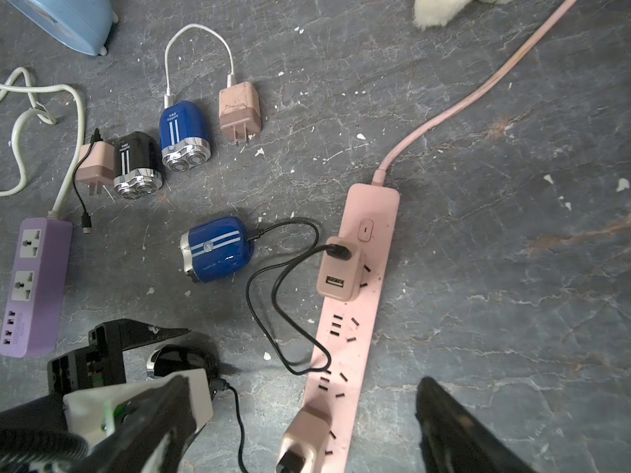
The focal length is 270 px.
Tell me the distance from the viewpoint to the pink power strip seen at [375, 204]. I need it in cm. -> Roughly 23.1 cm.
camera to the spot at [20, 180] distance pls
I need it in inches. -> It's about 14.6 in away.
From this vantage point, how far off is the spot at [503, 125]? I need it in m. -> 0.246 m, roughly.
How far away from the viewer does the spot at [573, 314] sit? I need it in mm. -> 213 mm or so.
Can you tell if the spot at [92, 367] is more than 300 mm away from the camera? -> no
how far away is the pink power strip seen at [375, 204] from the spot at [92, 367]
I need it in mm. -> Somewhere around 247 mm.
